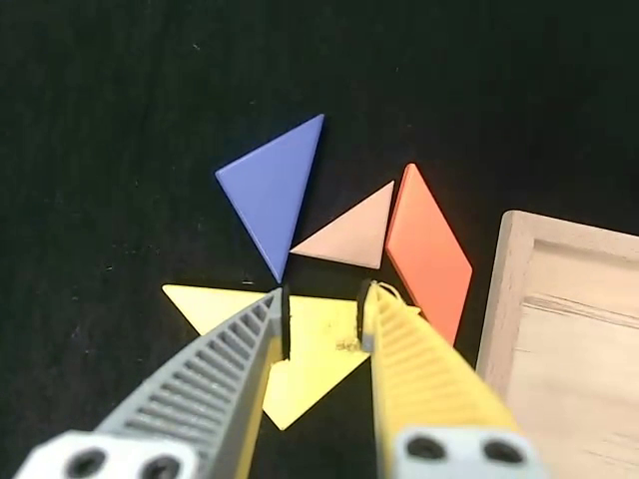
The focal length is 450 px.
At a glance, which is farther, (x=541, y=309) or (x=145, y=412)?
(x=541, y=309)

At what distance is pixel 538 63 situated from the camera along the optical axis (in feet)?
0.616

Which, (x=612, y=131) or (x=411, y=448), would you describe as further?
(x=612, y=131)

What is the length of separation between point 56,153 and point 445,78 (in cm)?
15.4

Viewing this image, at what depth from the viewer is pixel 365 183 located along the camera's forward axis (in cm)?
17.9

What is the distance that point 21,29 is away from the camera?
172 mm

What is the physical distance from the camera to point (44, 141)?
0.171 m

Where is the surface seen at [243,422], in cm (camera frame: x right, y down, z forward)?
(-1.3, 3.8, 9.3)

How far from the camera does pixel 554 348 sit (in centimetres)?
18.0

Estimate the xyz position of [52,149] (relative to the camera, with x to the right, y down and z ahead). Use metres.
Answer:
(-0.096, -0.032, 0.171)

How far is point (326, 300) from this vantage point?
0.553 ft

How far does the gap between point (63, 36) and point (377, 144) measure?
12.7 centimetres

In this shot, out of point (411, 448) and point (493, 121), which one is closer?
point (411, 448)

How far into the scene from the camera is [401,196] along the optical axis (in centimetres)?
17.6

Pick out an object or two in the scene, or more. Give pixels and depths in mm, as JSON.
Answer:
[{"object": "yellow triangle", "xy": [315, 360], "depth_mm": 166}, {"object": "dark blue triangle", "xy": [275, 189], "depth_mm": 170}]

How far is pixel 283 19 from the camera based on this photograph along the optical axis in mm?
180

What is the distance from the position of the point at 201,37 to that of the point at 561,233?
16.1cm

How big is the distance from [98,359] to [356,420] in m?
0.099
